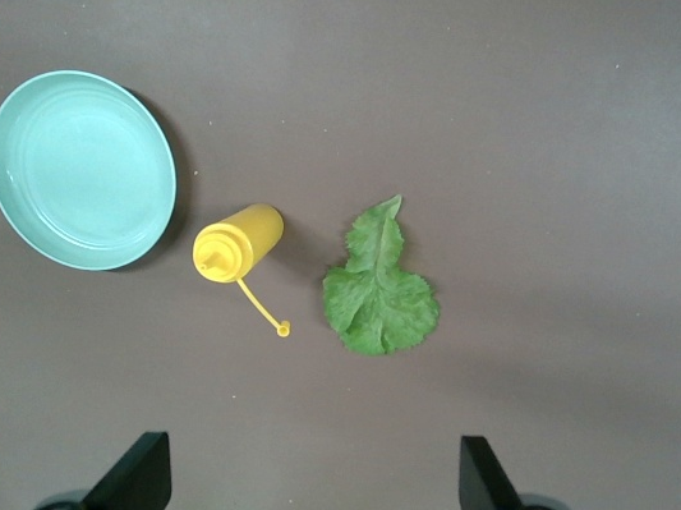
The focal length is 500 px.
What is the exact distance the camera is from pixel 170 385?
57.8cm

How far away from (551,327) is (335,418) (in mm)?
259

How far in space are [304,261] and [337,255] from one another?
0.04 metres

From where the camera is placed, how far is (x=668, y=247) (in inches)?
18.88

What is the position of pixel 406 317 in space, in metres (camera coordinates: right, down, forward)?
(0.070, 0.066, 0.516)

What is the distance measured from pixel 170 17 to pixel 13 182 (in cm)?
24.0

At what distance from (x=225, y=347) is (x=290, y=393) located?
0.298 ft

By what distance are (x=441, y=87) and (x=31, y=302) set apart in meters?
0.51

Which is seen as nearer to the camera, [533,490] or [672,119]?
[672,119]

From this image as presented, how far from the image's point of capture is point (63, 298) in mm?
567

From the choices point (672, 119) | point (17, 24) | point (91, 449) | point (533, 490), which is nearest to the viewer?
point (672, 119)

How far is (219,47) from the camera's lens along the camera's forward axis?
0.48 m

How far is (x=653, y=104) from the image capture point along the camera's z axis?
0.45 m

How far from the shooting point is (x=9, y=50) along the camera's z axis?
1.671 feet

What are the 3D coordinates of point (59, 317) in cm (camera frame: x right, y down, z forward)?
(-32.5, 7.3, 57.3)

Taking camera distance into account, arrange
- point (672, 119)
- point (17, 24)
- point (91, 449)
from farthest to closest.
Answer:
1. point (91, 449)
2. point (17, 24)
3. point (672, 119)

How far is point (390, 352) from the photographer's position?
530 mm

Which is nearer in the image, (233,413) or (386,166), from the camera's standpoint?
(386,166)

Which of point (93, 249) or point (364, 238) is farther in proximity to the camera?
point (93, 249)

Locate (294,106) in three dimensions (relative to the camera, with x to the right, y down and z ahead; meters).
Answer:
(-0.045, -0.145, 0.490)

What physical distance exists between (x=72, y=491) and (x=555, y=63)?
0.75 metres

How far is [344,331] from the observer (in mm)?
528

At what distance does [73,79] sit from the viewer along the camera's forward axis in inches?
19.23
